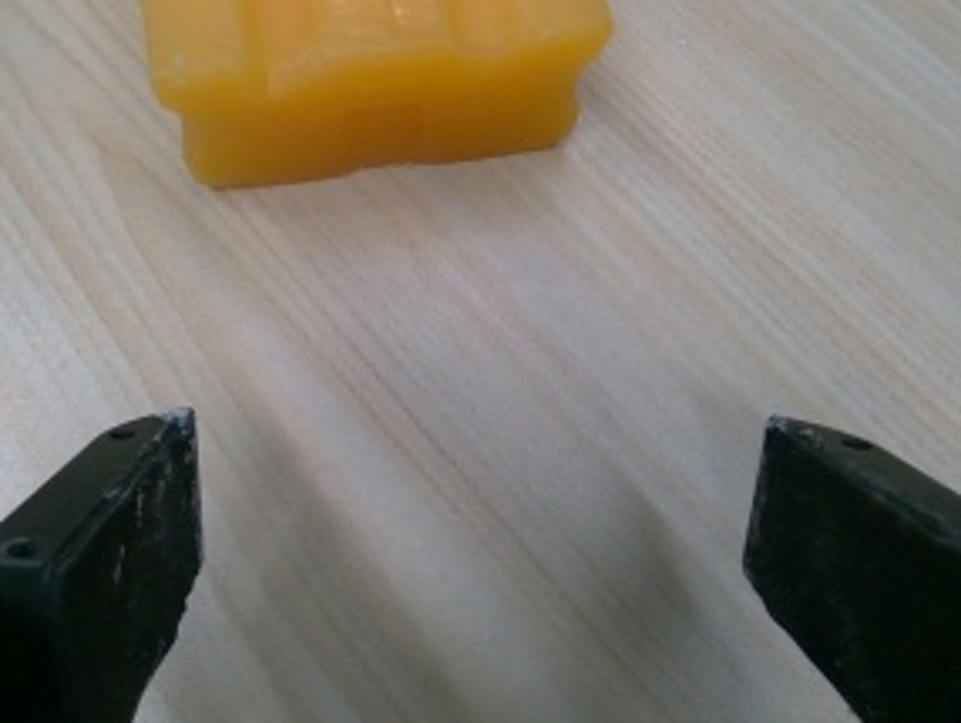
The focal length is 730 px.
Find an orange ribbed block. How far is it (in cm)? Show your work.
Pixel: (320, 85)
Endpoints: (156, 90), (572, 90)
Apparent size = 572 - 156 = 416 px
Physical size ≈ 6.7 cm
Distance from the camera = focal length · physical size / apparent size = 730 · 6.7 / 416 = 11.8 cm
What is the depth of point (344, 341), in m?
0.129
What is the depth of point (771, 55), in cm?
14.8
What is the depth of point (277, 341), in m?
0.129
